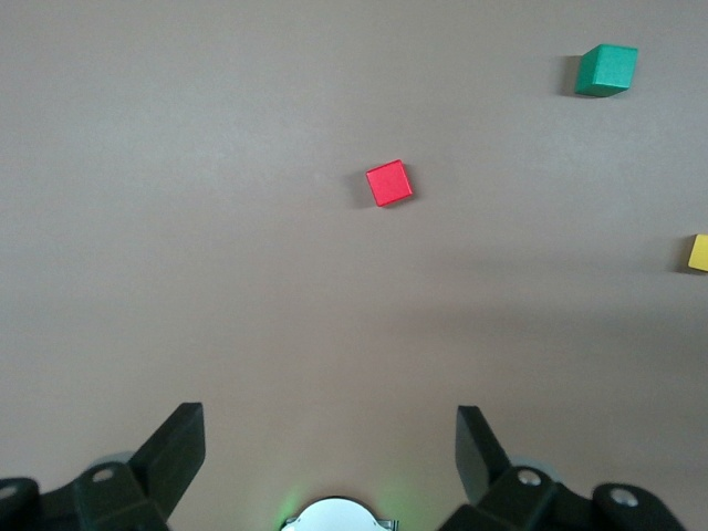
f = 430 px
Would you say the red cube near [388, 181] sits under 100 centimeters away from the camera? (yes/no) yes
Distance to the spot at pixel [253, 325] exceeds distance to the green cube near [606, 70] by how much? ~11.7 centimeters
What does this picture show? Three small coloured blocks lie scattered on a plain grey-beige surface, with the black fingers of a gripper at the bottom of the view.
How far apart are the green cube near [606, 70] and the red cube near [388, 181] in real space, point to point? ~31.2 centimeters
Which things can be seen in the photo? A red cube, a green cube, part of a yellow block, two black gripper fingers and a white rounded part.
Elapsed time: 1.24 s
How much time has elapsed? 1.24 s
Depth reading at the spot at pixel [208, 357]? ~67.3 centimeters
